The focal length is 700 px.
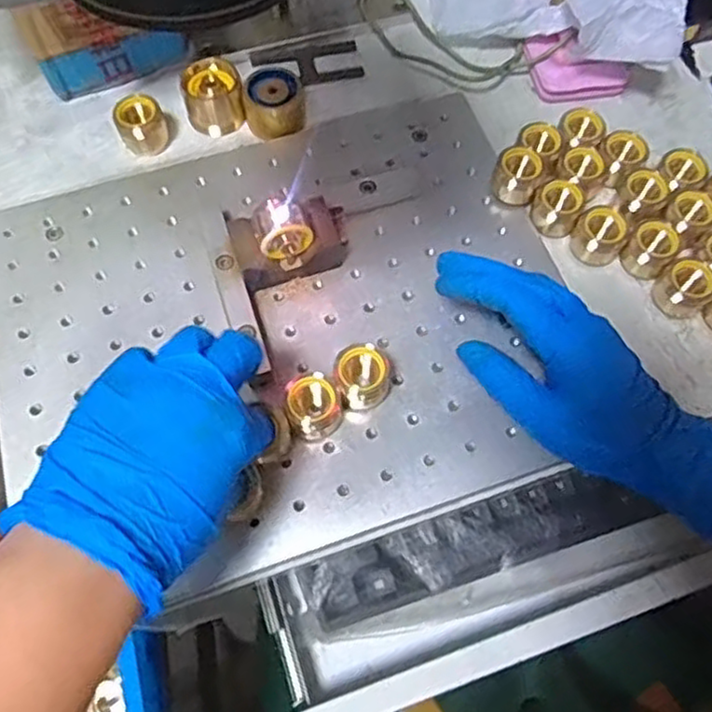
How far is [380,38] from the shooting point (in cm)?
51.4

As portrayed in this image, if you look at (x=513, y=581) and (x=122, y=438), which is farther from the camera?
(x=513, y=581)

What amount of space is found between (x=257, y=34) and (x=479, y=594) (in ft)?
1.387

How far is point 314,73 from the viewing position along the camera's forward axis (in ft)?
1.653

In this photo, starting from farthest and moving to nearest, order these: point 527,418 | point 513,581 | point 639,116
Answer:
point 639,116 → point 513,581 → point 527,418

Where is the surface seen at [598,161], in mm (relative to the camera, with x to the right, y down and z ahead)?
(158, -127, 448)

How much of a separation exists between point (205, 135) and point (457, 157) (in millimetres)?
176

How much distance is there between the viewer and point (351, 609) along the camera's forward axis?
42.7 centimetres

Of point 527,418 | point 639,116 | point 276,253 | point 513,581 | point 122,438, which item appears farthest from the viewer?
point 639,116

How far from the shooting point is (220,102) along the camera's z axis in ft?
1.542

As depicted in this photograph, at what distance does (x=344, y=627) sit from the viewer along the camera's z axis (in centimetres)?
42.6

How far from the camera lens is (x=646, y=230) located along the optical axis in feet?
1.408

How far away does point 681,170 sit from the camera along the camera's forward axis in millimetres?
453

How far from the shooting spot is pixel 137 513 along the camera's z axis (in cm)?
25.7

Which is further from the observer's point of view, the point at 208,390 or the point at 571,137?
the point at 571,137

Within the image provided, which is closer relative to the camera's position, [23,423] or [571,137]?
[23,423]

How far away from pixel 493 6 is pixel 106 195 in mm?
314

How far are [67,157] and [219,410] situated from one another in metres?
0.282

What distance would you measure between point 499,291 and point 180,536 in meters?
0.198

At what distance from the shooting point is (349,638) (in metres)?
0.425

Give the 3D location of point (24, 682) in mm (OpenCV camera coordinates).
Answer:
(-101, 99, 220)

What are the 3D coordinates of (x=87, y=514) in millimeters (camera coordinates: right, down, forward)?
(-94, 55, 248)

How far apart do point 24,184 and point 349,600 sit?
0.341 metres
